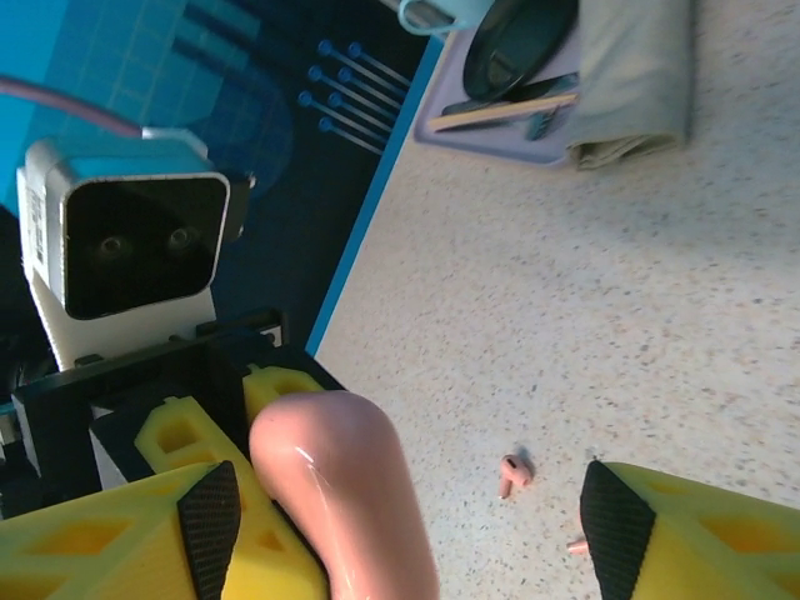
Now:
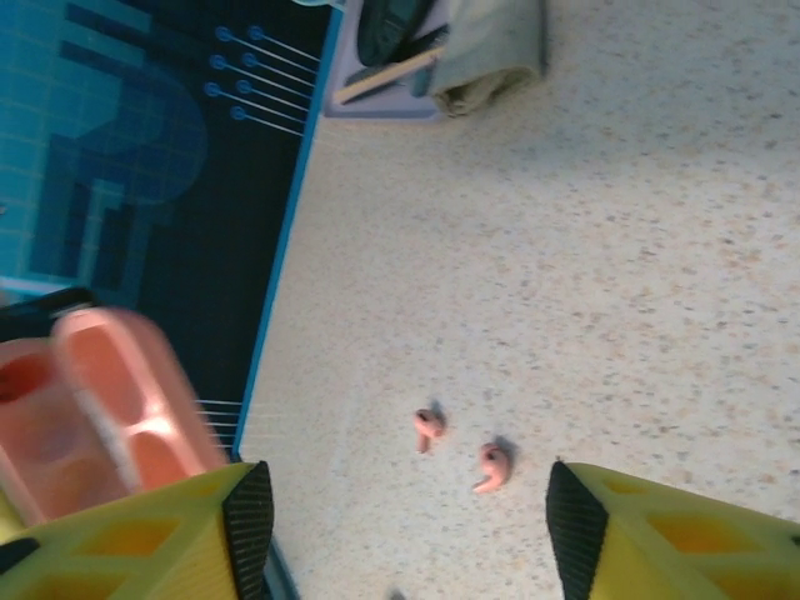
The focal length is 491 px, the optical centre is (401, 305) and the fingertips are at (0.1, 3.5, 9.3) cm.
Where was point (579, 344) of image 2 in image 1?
[708, 421]
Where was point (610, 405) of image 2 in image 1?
[743, 491]
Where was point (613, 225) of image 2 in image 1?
[759, 308]
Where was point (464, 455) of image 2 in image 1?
[554, 509]
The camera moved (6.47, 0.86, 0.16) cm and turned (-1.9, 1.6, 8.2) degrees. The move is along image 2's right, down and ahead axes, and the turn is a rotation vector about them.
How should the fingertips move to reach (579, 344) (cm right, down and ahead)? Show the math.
In image 1: (708, 421)
Lens distortion: small
Corrected for the turn = (708, 421) rotated by (1.9, -1.6, -8.2) degrees = (699, 359)
Disparity in x = 699 - 579 = 120 px
Pixels from centre = 699 - 401 = 298 px
Depth = (focal length * move right - pixels from centre * move ahead) / disparity = (491 * 6.47 - 298 * 0.16) / 120 = (3176.77 - 47.68) / 120 = 3129.09 / 120 = 26.1 cm
Right of the camera = (x - centre x) * depth / focal length = (579 - 401) * 26.1 / 491 = 9.5 cm
Down from the camera = (y - centre y) * depth / focal length = (344 - 305) * 26.1 / 491 = 2.1 cm
Offset = (right, down, depth) - fingertips = (9.5, 2.1, 26.1) - (0.1, 3.5, 9.3) = (9.4, -1.4, 16.8) cm
Is that point where the fingertips would close? no
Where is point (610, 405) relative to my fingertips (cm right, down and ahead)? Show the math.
In image 1: (743, 491)
Lens distortion: small
Corrected for the turn = (743, 491) rotated by (1.9, -1.6, -8.2) degrees = (741, 421)
Disparity in x = 741 - 610 = 131 px
Pixels from centre = 741 - 401 = 340 px
Depth = (focal length * move right - pixels from centre * move ahead) / disparity = (491 * 6.47 - 340 * 0.16) / 131 = (3176.77 - 54.4) / 131 = 3122.37 / 131 = 23.8 cm
Right of the camera = (x - centre x) * depth / focal length = (610 - 401) * 23.8 / 491 = 10.1 cm
Down from the camera = (y - centre y) * depth / focal length = (405 - 305) * 23.8 / 491 = 4.8 cm
Offset = (right, down, depth) - fingertips = (10.1, 4.8, 23.8) - (0.1, 3.5, 9.3) = (10.0, 1.3, 14.5) cm
Is that point where the fingertips would close? no
